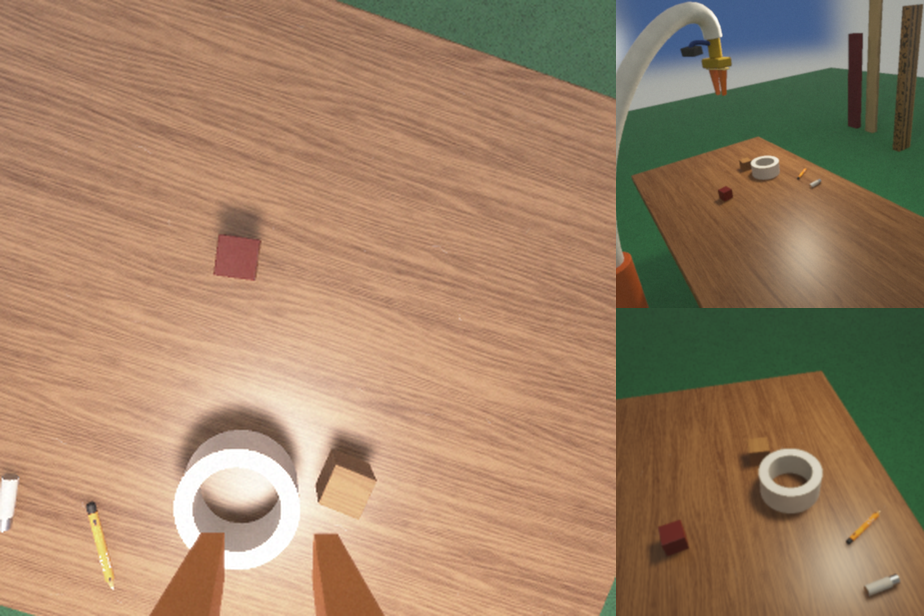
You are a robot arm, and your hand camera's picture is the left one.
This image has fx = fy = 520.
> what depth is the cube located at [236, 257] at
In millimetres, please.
431 mm.
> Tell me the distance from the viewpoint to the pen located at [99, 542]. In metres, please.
0.477 m.
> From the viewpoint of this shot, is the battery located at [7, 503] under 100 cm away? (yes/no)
Yes.
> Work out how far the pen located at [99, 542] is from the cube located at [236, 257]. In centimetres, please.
29.7 cm.
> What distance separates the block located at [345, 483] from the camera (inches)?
17.8 in.
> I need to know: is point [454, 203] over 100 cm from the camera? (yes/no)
No.
